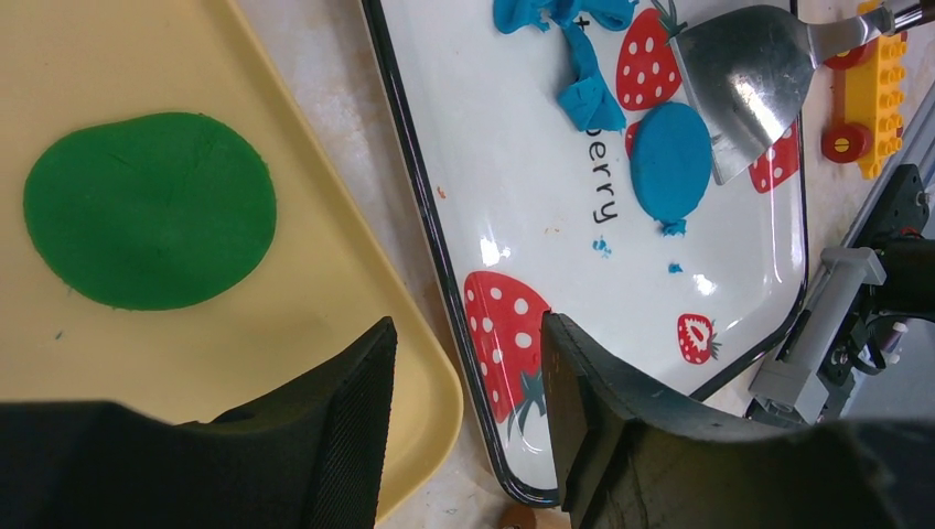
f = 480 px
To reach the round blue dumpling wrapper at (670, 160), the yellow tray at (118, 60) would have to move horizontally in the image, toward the right.
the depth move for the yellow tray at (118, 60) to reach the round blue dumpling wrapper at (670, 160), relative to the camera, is farther
